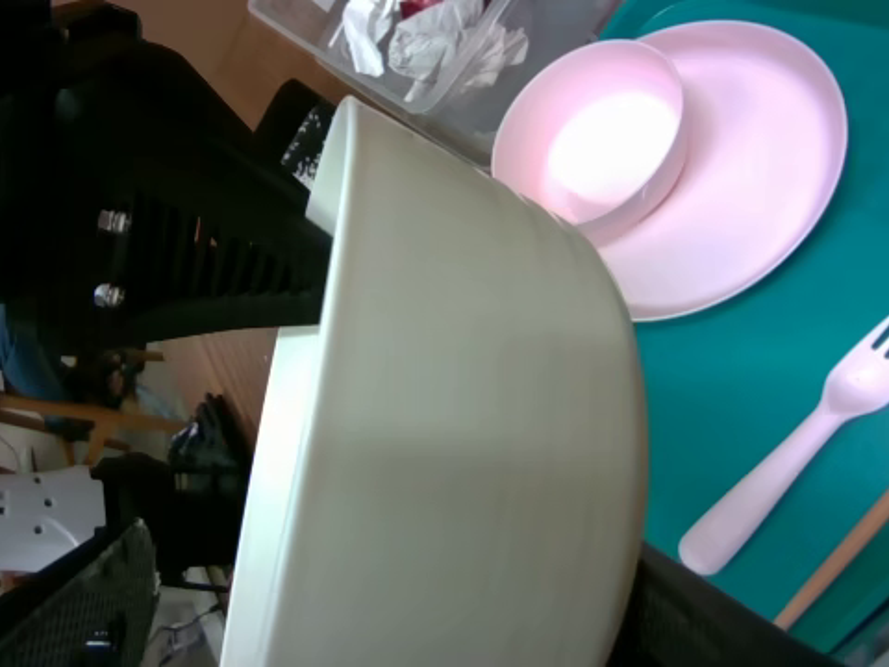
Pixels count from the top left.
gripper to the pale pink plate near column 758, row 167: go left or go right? right
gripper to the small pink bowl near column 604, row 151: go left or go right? right
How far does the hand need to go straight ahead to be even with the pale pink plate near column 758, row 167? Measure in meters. 0.264
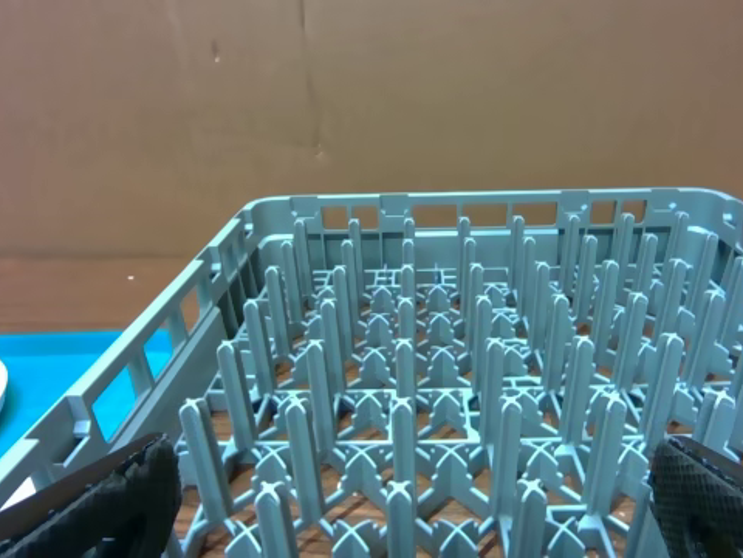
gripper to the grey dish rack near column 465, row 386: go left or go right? right
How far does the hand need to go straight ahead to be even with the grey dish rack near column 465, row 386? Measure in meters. 0.234
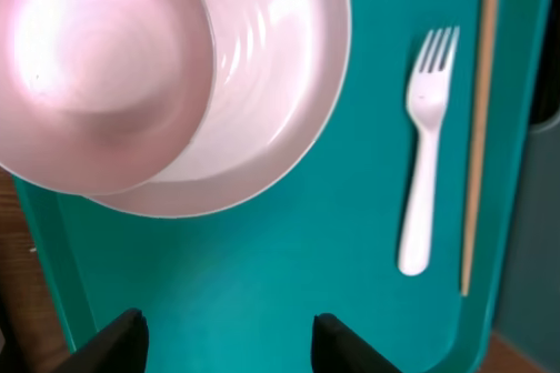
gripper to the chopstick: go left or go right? right
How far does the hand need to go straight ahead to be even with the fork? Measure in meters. 0.138
